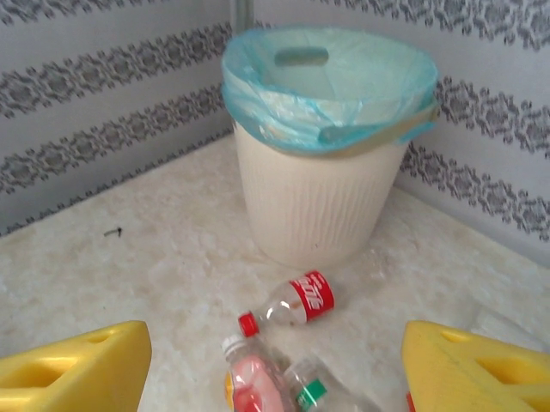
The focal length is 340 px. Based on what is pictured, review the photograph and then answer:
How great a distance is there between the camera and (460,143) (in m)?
0.58

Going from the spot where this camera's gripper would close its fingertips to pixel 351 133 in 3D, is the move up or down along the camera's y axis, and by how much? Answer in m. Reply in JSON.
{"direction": "up", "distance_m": 0.115}

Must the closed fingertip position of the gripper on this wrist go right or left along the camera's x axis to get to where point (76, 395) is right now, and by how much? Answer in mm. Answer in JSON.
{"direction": "left", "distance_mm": 37}

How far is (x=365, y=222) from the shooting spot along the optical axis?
498 mm

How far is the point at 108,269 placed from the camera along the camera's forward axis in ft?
1.79

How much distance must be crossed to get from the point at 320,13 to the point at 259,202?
422 mm

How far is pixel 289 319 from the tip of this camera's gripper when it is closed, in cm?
38.8

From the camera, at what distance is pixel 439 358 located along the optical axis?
0.244ft

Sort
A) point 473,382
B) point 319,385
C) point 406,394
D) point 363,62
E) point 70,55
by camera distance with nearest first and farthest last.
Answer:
point 473,382
point 319,385
point 406,394
point 363,62
point 70,55

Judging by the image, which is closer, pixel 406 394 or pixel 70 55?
pixel 406 394

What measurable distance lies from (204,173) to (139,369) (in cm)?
67.2

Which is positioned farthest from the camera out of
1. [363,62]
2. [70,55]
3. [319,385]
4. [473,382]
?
[70,55]

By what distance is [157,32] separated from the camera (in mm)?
672

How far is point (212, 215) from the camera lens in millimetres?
643

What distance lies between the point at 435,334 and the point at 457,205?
2.105 ft

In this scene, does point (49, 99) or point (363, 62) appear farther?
point (49, 99)

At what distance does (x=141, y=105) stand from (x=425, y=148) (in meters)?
0.59

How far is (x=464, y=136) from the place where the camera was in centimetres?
57.2

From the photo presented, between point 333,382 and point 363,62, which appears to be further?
point 363,62

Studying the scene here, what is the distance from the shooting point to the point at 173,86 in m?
0.76

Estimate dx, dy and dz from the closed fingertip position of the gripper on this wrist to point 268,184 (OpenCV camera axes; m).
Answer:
(-0.009, -0.069, 0.349)

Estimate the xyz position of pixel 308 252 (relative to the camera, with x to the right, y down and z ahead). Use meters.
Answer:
(0.051, 0.065, 0.513)

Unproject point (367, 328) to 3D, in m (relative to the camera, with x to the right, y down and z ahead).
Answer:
(0.131, 0.169, 0.478)

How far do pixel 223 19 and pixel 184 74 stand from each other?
152 mm

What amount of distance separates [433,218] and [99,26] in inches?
27.83

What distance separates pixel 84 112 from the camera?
2.133 ft

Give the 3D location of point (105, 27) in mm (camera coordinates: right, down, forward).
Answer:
(-306, -328, 602)
